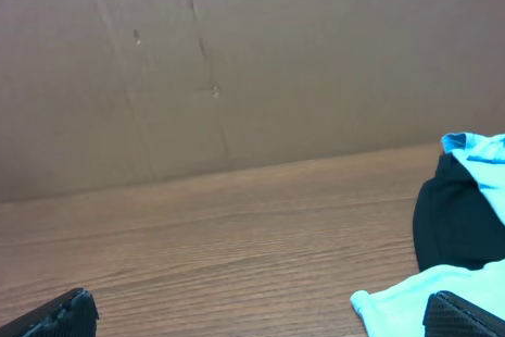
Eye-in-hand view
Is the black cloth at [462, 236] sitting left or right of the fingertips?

right

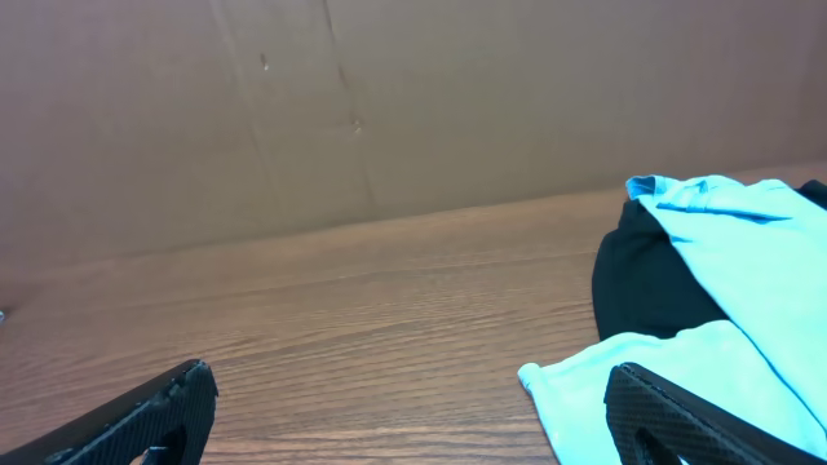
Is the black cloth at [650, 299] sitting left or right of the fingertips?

right

